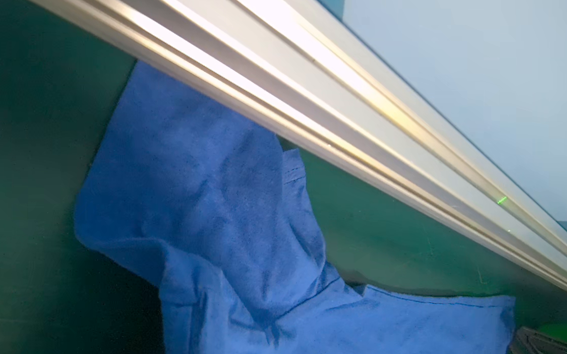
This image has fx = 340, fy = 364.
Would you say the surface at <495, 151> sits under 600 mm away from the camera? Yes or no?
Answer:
yes
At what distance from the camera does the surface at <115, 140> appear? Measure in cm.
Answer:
about 15.1 cm
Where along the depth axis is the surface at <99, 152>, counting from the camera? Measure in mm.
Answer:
about 147 mm
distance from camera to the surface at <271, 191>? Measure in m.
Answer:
about 0.199 m
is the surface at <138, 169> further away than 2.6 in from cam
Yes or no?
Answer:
yes
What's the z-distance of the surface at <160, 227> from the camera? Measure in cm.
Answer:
about 16.2 cm
